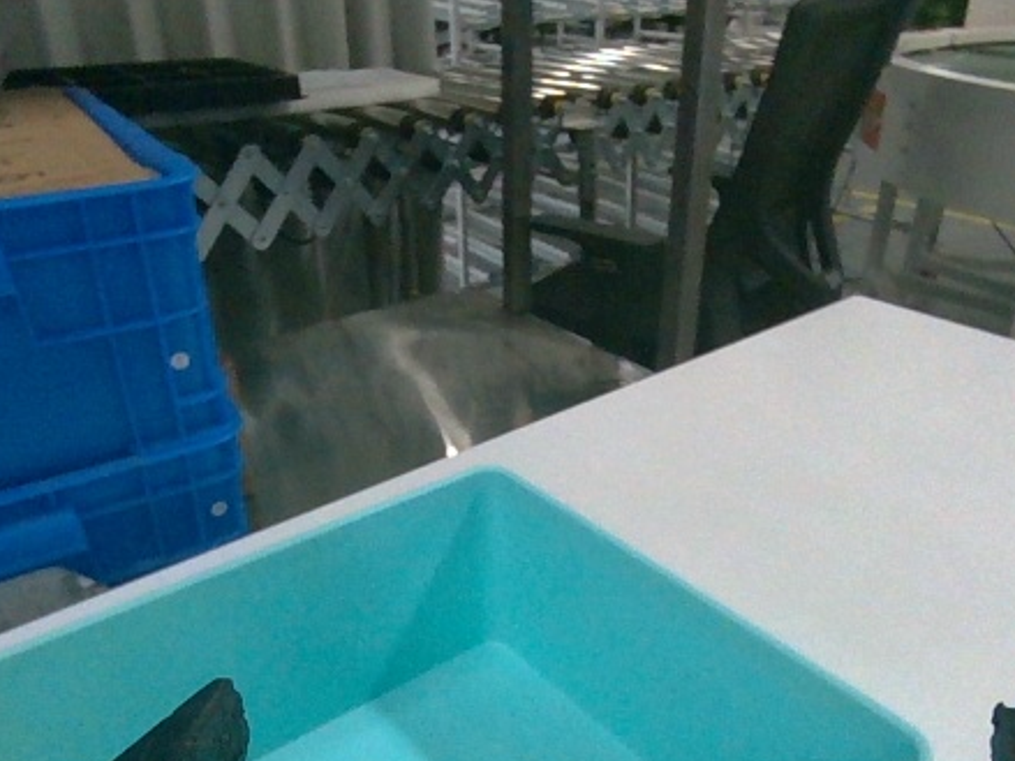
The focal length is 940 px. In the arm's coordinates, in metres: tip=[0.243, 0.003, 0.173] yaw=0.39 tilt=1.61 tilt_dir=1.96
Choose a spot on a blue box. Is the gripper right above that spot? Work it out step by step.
Blue box: at (553, 759)
Spot straight below the gripper: below the image
Offset right in the image ≈ -0.007 m
Offset up in the image ≈ 0.228 m
Image right, in the arm's axes = (cos(yaw), sin(yaw)) = (cos(0.39), sin(0.39)) = (0.925, 0.380)
Image up, in the arm's axes = (-sin(yaw), cos(yaw)) = (-0.380, 0.925)
Move = offset right * image right + offset up * image up = -0.007 * (0.925, 0.380) + 0.228 * (-0.380, 0.925) = (-0.093, 0.208) m
Target = tip + move = (0.243, 0.003) + (-0.093, 0.208) = (0.150, 0.211) m
Length of the move = sqrt((-0.093)^2 + 0.208^2) = 0.228 m
Lined up (within 0.02 m)? 0.228 >= 0.02, so no
